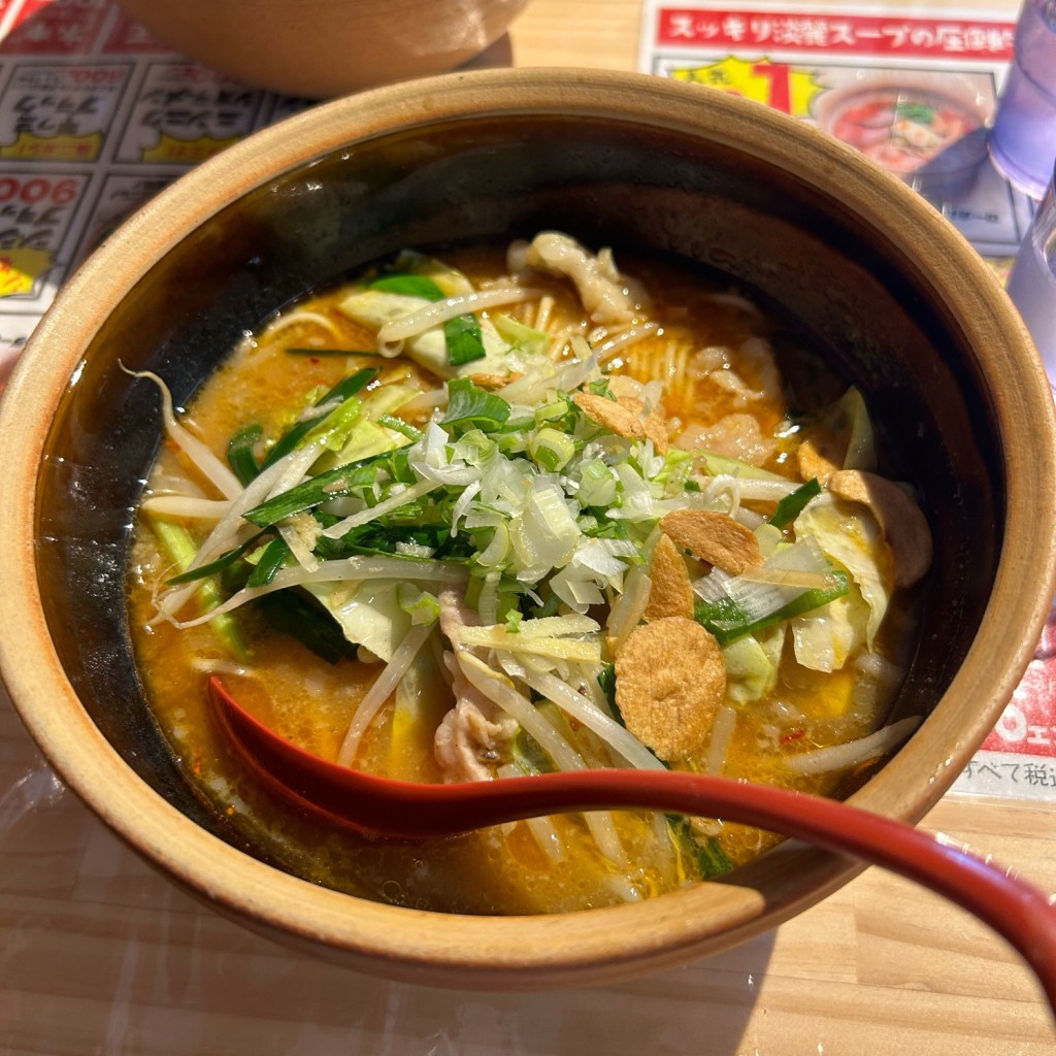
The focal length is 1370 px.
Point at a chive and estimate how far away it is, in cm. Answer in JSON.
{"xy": [331, 486], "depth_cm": 30.6}
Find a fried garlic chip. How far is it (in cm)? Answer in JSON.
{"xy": [670, 686], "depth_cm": 27.8}
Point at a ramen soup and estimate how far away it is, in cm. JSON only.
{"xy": [524, 568], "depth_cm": 28.7}
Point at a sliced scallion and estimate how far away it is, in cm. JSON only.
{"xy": [314, 423], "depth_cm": 32.9}
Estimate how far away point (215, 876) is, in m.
0.236
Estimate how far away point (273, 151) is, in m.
0.317
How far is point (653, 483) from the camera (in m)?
0.303
